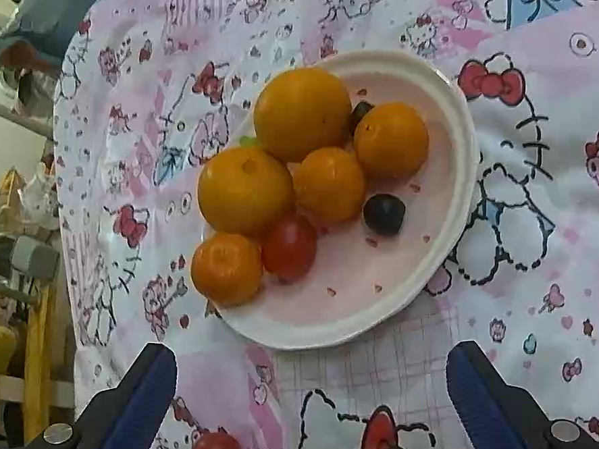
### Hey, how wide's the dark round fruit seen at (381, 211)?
~2.3 centimetres

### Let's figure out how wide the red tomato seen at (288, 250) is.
~3.3 centimetres

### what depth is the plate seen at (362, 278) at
~23.1 centimetres

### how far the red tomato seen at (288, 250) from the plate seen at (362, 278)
~4.8 centimetres

